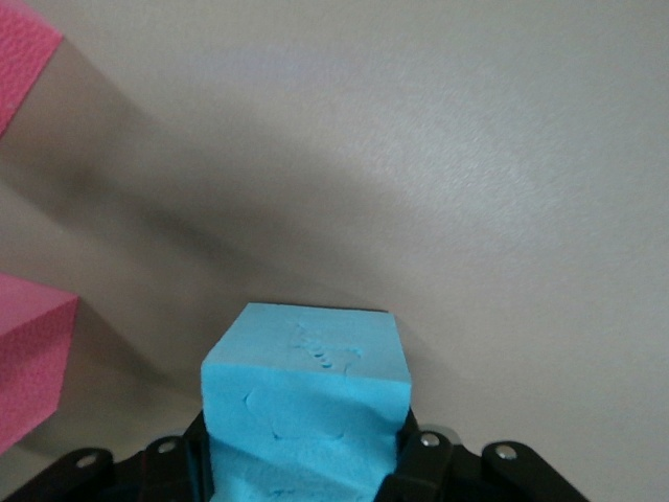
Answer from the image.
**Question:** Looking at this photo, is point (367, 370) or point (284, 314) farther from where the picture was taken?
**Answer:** point (284, 314)

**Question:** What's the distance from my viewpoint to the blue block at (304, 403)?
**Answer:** 12 cm

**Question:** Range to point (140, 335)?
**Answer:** 18 cm

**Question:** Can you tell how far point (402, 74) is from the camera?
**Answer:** 15 cm

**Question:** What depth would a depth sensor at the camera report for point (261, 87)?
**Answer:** 15 cm

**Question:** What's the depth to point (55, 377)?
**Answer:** 18 cm

